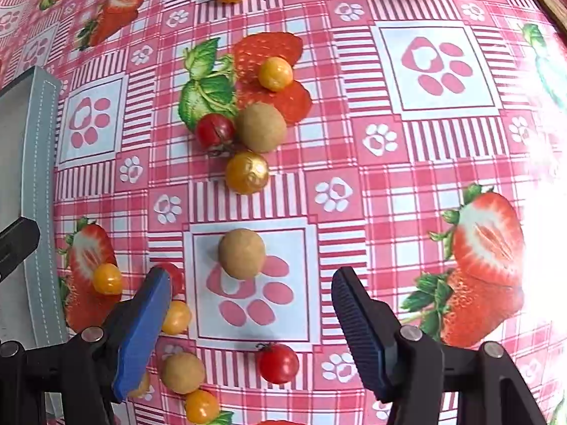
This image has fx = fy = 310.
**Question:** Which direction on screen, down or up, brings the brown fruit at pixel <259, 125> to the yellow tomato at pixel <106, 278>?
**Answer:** down

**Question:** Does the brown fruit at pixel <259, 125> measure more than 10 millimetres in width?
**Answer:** yes

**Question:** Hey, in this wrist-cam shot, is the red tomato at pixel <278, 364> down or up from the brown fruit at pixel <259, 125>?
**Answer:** down

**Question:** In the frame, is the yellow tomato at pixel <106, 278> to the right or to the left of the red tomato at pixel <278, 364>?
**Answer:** left

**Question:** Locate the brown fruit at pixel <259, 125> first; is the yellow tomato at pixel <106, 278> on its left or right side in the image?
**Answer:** left

